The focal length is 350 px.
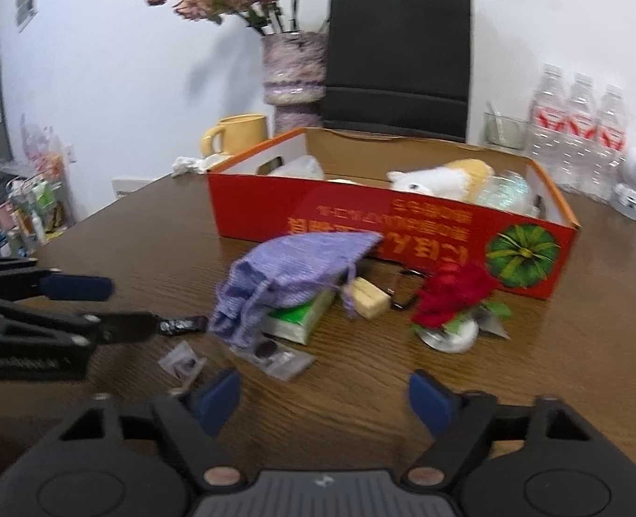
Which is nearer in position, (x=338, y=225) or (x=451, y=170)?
(x=338, y=225)

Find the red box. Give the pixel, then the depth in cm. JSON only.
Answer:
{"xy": [395, 231], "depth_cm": 27.3}

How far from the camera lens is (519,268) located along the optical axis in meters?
0.24

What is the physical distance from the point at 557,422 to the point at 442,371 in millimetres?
129

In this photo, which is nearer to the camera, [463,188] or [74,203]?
[463,188]

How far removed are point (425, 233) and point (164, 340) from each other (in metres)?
0.21

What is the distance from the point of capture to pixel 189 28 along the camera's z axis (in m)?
0.75

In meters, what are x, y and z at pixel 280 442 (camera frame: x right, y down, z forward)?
(-0.020, 0.094, 0.160)

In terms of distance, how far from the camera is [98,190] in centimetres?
131.0

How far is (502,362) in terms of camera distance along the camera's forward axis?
197mm

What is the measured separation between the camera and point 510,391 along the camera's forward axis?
0.18 metres

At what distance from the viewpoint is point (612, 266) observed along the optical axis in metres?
0.30

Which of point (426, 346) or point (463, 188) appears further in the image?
point (463, 188)

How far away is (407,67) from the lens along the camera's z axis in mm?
501

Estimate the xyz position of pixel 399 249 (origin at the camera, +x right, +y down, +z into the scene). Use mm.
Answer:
(67, -8, 281)

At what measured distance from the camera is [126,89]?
0.95 m

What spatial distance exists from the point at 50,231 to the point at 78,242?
5.239 ft

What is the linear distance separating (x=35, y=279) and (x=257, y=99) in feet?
2.39
